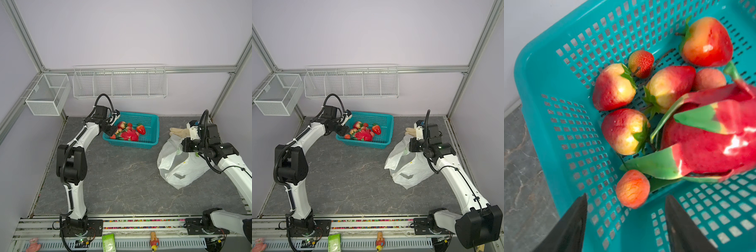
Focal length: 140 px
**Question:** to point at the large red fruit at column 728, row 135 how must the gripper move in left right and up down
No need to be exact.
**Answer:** Right: 9 cm, up: 3 cm.

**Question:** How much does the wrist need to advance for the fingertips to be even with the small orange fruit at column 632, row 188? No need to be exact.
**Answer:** Approximately 5 cm.

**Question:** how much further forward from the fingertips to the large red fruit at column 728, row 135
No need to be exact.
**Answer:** Approximately 4 cm.

